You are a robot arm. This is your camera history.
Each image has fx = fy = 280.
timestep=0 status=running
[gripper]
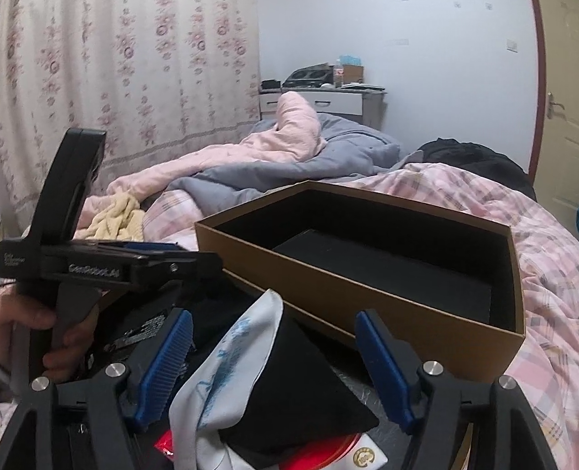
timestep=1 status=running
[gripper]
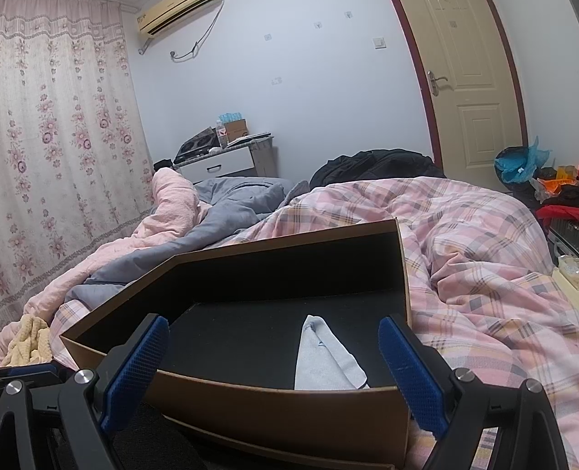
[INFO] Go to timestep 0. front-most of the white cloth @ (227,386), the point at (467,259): the white cloth @ (227,386)
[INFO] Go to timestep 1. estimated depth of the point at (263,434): 11.3 centimetres
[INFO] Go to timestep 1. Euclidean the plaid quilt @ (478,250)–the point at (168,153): 220.3 centimetres
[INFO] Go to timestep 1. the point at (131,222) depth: 158.8 centimetres
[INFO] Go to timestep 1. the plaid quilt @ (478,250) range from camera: 28.0 centimetres
